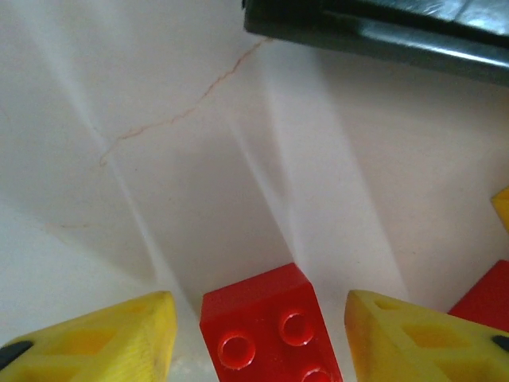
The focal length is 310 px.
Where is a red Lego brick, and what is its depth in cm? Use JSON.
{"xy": [262, 325], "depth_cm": 8.1}
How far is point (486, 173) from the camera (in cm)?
10.6
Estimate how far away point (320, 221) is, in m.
0.101
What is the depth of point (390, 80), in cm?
10.1
